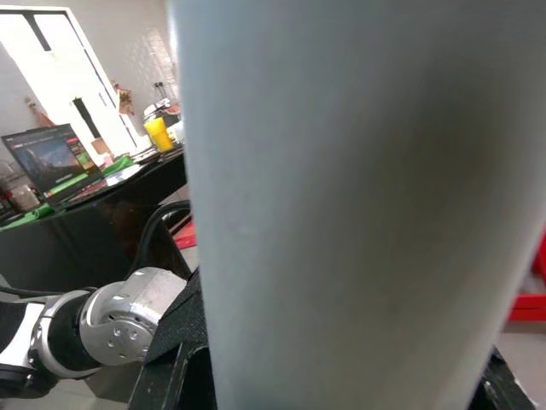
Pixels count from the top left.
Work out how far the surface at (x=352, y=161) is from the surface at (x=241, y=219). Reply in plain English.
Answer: It comes to 21 millimeters.
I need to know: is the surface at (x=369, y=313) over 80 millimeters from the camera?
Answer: nope
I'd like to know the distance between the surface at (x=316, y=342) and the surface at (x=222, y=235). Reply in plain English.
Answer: Straight line: 25 millimeters.
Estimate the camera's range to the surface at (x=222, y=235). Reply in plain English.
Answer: The camera is 63 millimeters from the surface at (x=222, y=235).
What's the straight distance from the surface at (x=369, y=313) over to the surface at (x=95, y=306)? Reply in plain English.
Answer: Looks like 265 millimeters.
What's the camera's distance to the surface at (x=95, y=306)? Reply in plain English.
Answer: It's roughly 266 millimeters from the lens.
